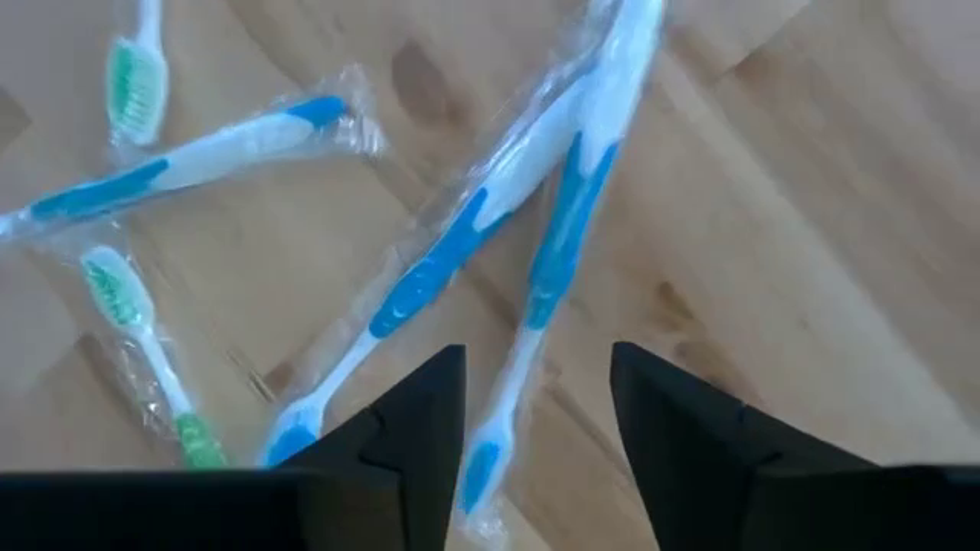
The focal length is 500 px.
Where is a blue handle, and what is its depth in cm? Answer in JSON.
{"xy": [559, 251], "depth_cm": 15.2}
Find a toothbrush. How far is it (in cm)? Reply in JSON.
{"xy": [120, 296], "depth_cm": 17.6}
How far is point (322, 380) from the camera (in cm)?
17.2
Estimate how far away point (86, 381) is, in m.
0.185
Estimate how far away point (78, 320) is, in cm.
18.2
